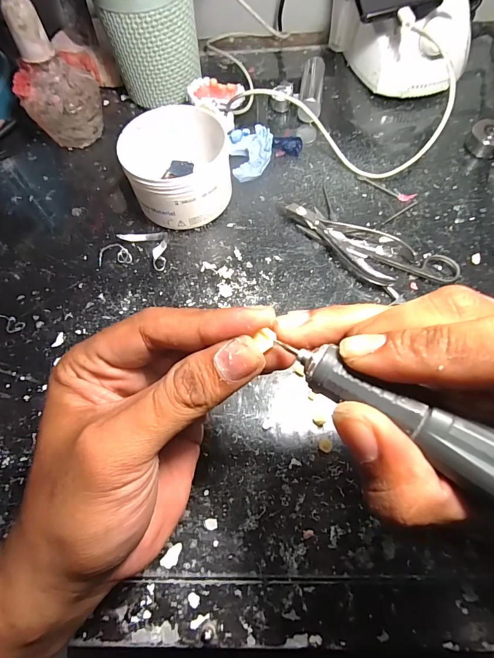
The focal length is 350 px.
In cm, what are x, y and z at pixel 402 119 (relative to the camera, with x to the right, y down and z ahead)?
(17.1, -23.0, 38.5)

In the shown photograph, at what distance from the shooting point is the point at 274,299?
0.294 meters

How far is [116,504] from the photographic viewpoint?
11.8 centimetres

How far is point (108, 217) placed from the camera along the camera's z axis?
1.119 feet

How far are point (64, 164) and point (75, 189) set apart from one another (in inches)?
1.73

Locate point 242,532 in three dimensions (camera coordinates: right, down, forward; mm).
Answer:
(-3, 130, 224)

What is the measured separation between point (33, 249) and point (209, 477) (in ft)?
0.873

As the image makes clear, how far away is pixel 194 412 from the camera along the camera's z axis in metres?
0.125

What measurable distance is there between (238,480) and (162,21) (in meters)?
0.405

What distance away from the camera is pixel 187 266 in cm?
31.2

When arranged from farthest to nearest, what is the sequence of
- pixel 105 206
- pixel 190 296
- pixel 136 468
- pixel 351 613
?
pixel 105 206 > pixel 190 296 > pixel 351 613 > pixel 136 468

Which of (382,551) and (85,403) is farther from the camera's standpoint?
(382,551)

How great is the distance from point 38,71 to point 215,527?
420 millimetres

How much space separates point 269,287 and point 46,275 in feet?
0.663

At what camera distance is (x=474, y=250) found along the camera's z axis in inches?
12.02

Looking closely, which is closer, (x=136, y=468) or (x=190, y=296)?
(x=136, y=468)

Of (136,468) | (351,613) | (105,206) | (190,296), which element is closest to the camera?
(136,468)

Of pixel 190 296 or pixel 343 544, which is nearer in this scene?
pixel 343 544

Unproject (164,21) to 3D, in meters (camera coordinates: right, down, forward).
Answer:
(-0.077, -0.287, 0.326)

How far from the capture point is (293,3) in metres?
0.440

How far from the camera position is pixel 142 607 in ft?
0.693

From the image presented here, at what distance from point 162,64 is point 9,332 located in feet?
0.989

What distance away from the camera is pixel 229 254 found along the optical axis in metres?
0.315
